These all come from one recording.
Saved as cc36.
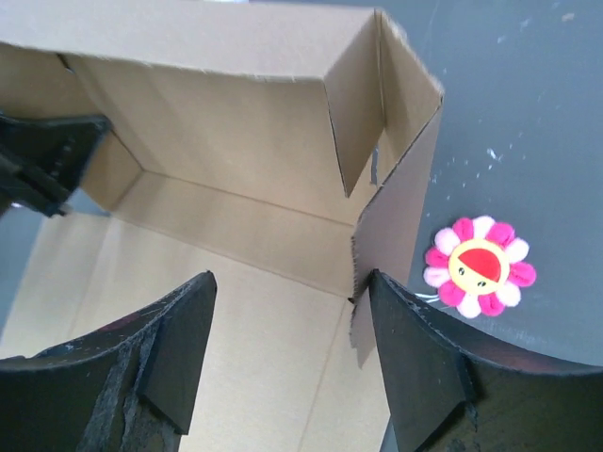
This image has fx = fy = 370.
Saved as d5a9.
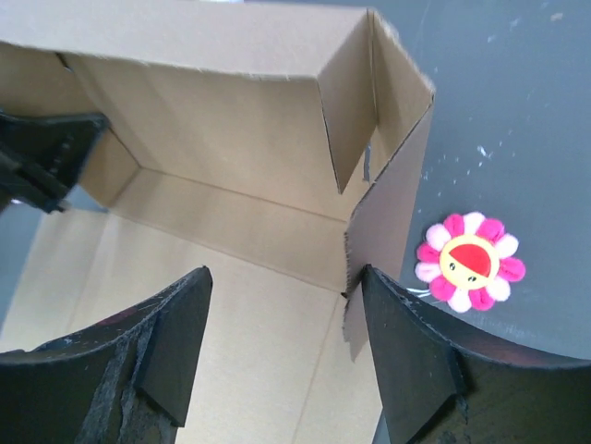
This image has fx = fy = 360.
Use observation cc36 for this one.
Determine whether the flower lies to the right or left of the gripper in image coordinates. right
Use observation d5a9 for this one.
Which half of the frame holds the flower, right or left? right
